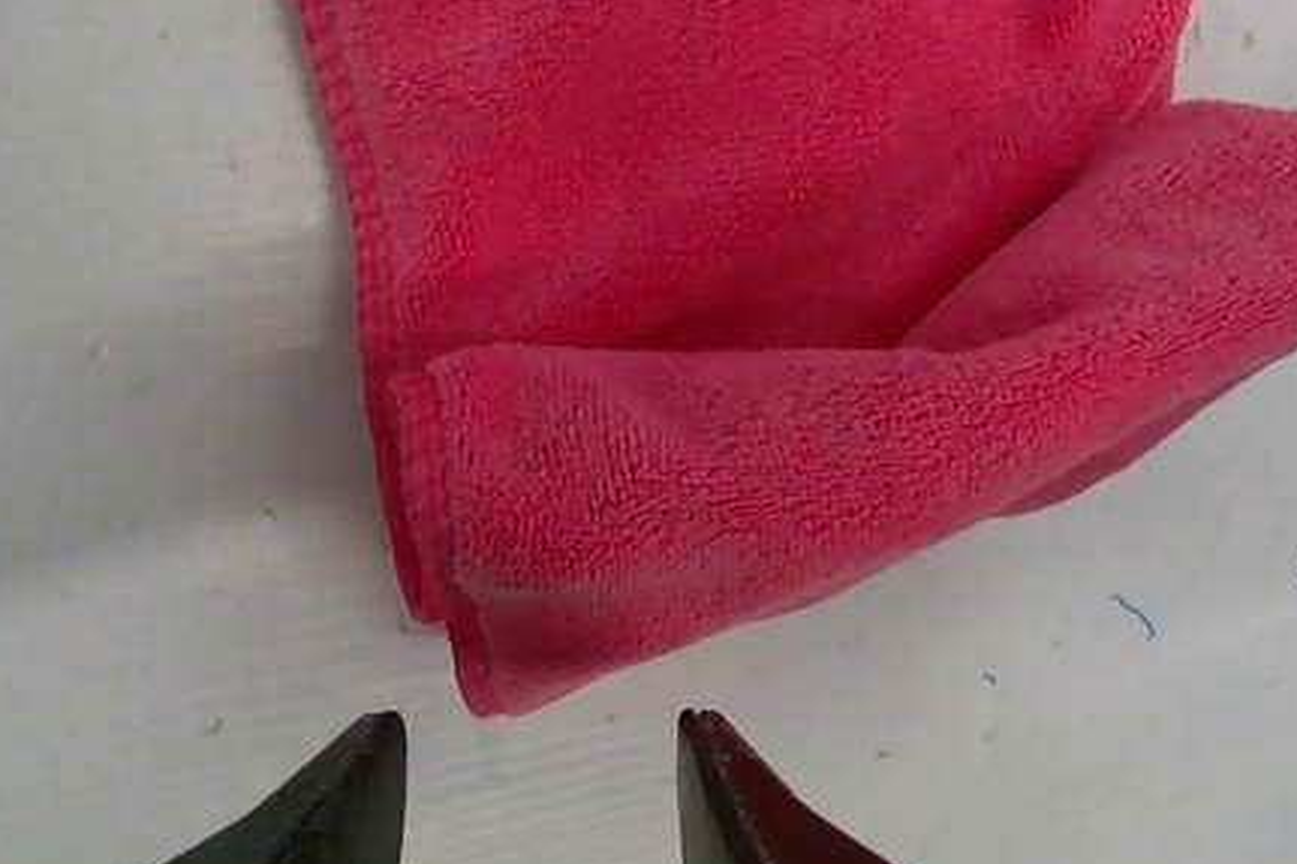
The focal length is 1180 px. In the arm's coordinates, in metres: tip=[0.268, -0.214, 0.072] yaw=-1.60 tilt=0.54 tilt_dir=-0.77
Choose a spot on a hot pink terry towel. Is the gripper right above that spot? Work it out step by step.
Hot pink terry towel: at (801, 233)
Going straight down, the gripper lands at: (475, 616)
Offset right in the picture ≈ 0.063 m
Offset up in the picture ≈ 0.048 m
Picture right, in the arm's axes = (cos(yaw), sin(yaw)) = (cos(-1.60), sin(-1.60)) = (-0.029, -1.000)
Picture up, in the arm's axes = (-sin(yaw), cos(yaw)) = (1.000, -0.029)
Move = offset right × picture right + offset up × picture up = 0.063 × (-0.029, -1.000) + 0.048 × (1.000, -0.029) = (0.046, -0.064) m
New position = tip + move = (0.268, -0.214) + (0.046, -0.064) = (0.314, -0.278) m
Length of the move = √(0.046² + (-0.064)²) = 0.079 m
Lined up (within 0.02 m)? 0.079 ≥ 0.02, so no
